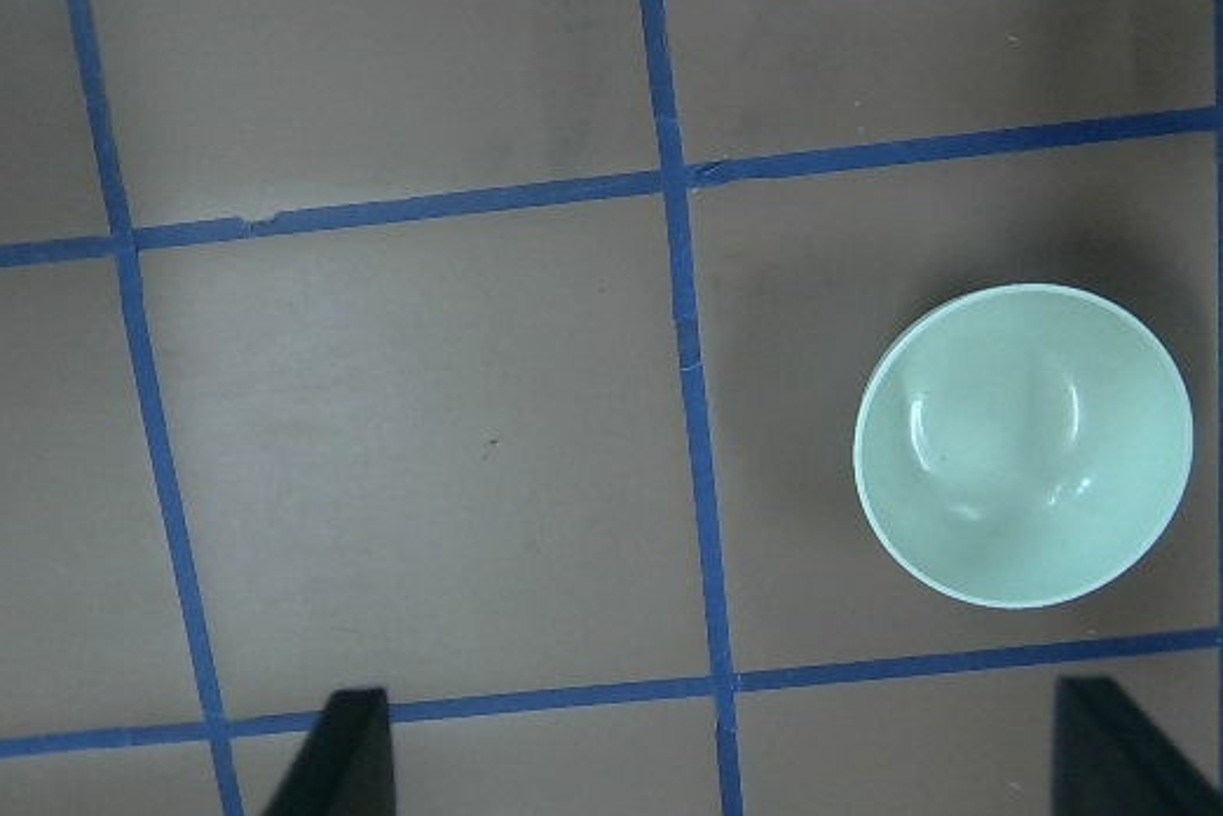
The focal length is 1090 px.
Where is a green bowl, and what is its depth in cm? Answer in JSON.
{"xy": [1022, 432], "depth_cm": 48.2}
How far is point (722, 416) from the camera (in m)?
0.490
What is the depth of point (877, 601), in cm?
50.6
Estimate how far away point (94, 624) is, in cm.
51.6
